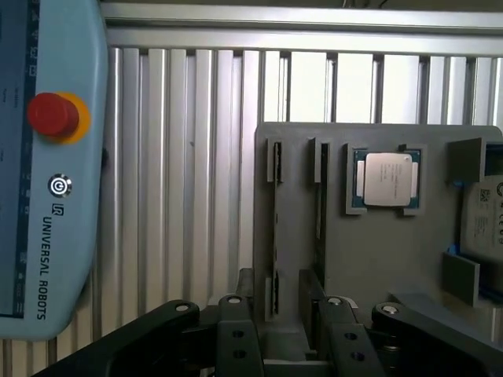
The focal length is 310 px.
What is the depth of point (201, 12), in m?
0.26
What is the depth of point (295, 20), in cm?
25.8
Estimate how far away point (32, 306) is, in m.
0.23
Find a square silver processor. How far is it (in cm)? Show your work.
Location: (388, 184)
Opposite edges: (389, 153), (389, 206)
Size in the image = 206 - 153 = 53 px
Physical size ≈ 4.2 cm
Distance from the camera = focal length * physical size / size in the image = 310 * 4.2 / 53 = 24.6 cm
